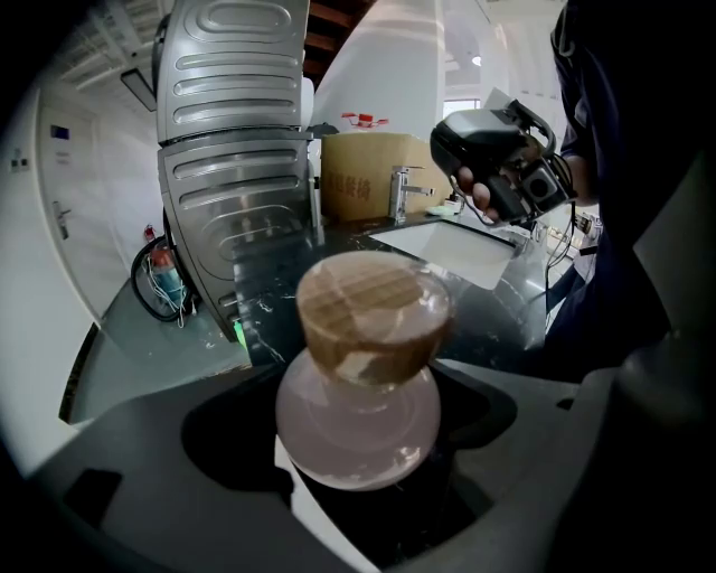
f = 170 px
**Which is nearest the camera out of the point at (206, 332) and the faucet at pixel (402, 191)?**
That would be the faucet at pixel (402, 191).

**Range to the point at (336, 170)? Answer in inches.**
Around 28.9 inches.

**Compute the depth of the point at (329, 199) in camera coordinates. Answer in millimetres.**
Around 879 millimetres.

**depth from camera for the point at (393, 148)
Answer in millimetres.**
The point at (393, 148) sits about 488 millimetres away.

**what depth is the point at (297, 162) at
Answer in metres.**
0.520 metres.

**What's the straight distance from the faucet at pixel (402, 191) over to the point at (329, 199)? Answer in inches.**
That's roughly 20.7 inches.

